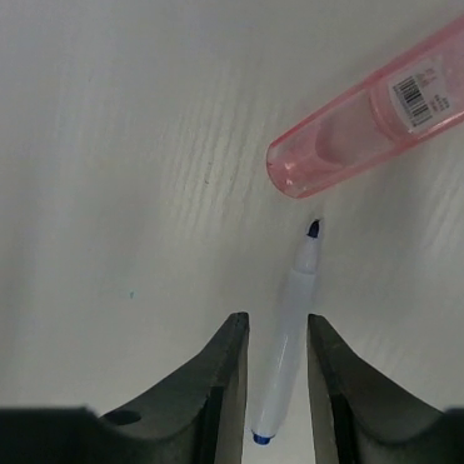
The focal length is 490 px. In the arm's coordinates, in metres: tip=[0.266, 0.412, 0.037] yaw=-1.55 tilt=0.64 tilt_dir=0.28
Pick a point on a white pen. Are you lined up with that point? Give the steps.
White pen: pixel (287, 350)
Where the gripper would land if lowered vertically: (291, 300)
Offset right in the picture ≈ -0.001 m
Offset up in the picture ≈ -0.020 m
Picture right, in the arm's axes = (cos(yaw), sin(yaw)) = (cos(-1.55), sin(-1.55)) = (0.021, -1.000)
Picture up, in the arm's axes = (-sin(yaw), cos(yaw)) = (1.000, 0.021)
Move = offset right · picture right + offset up · picture up = -0.001 · (0.021, -1.000) + (-0.020) · (1.000, 0.021) = (-0.020, 0.001) m
New position = tip + move = (0.266, 0.412) + (-0.020, 0.001) = (0.246, 0.413) m
Length of the move = √((-0.020)² + 0.001²) = 0.02002 m
Lined up (within 0.02 m)? 0.02002 ≥ 0.02, so no
